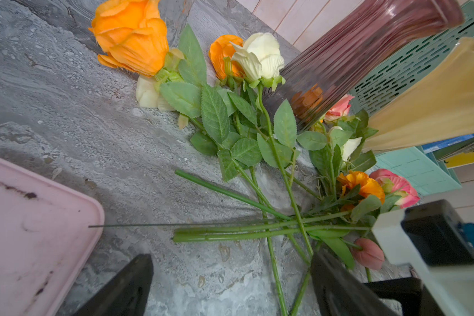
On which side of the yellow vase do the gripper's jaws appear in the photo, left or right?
left
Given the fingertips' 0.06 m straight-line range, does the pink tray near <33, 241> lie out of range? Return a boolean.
true
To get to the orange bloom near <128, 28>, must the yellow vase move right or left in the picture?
left
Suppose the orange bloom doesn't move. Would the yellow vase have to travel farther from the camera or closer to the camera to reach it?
closer
